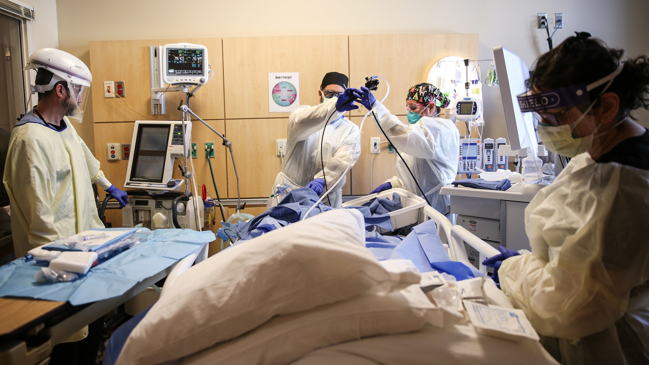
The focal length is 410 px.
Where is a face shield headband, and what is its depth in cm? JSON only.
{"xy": [563, 95], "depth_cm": 89.3}
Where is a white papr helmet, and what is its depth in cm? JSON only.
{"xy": [64, 73], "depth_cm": 181.4}
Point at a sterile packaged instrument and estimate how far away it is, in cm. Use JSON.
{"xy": [500, 321], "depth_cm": 83.5}
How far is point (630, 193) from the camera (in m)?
0.820
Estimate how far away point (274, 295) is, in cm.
84.3
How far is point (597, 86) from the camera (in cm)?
87.6
